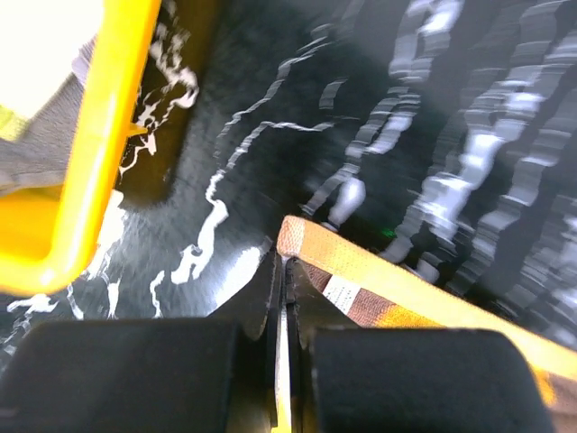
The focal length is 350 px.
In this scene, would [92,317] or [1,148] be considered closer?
[1,148]

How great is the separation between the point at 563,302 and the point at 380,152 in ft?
0.56

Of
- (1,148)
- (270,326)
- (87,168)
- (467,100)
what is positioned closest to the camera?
(270,326)

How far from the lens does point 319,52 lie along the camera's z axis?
17.2cm

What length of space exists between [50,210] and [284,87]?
12.3 cm

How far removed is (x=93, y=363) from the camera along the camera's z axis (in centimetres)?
3.2

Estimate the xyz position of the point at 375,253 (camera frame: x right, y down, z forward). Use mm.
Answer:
(50, 19, 206)

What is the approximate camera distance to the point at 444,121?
0.623 feet

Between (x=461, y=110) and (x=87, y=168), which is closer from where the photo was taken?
(x=87, y=168)

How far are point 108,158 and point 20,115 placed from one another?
7.0 centimetres

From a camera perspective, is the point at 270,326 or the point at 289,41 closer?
the point at 270,326

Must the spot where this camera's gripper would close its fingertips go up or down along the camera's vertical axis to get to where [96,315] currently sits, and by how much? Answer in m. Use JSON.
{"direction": "down", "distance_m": 0.034}

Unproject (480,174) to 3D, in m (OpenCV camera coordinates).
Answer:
(0.110, -0.026, 0.201)

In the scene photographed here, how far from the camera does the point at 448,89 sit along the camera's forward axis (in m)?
0.18

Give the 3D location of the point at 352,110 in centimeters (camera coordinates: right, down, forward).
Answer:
(3.3, -5.7, 18.2)

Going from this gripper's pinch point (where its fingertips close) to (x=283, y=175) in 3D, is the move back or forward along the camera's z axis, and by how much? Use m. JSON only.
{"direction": "forward", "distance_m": 0.038}

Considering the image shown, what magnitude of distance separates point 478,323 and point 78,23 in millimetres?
235

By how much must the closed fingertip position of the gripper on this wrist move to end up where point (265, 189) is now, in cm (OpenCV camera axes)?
(-1.1, -3.5, 3.9)

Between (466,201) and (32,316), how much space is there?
253mm

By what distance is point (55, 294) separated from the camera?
0.19m

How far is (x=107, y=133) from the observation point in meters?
0.11

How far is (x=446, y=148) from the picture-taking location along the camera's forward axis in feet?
0.64

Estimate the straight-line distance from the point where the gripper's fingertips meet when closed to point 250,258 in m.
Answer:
0.05

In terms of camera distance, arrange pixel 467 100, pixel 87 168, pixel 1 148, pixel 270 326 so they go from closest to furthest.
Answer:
1. pixel 270 326
2. pixel 87 168
3. pixel 1 148
4. pixel 467 100

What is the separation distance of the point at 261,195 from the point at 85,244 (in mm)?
90

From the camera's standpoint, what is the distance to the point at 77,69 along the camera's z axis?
124mm

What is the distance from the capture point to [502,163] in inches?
7.91
